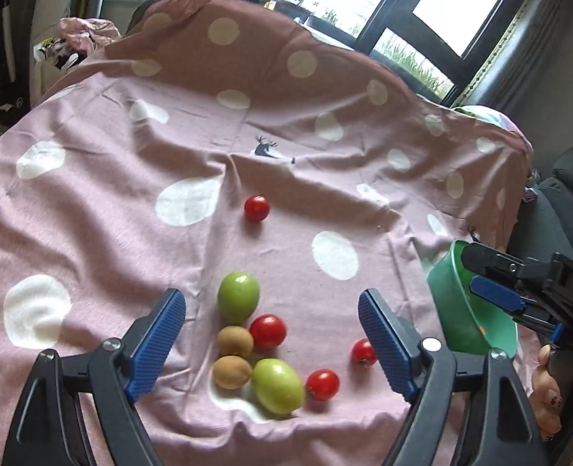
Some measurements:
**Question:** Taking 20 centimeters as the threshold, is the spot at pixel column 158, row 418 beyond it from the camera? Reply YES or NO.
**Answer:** NO

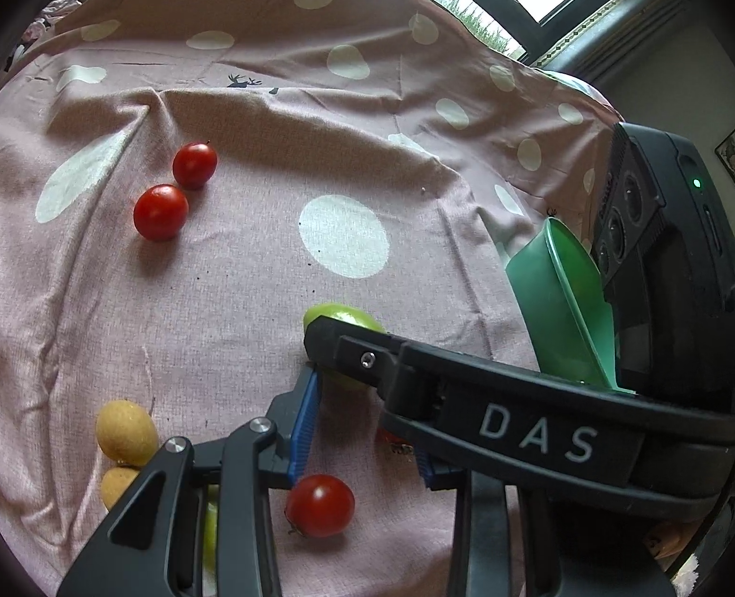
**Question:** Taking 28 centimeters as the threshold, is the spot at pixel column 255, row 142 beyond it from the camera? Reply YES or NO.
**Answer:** NO

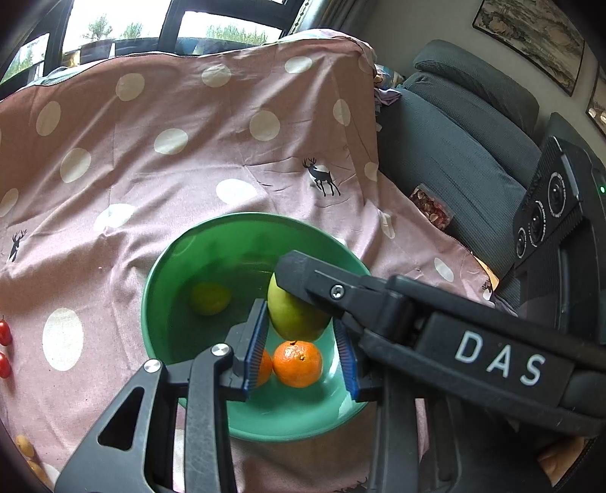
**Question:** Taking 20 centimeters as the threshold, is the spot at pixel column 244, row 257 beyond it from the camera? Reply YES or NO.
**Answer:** YES

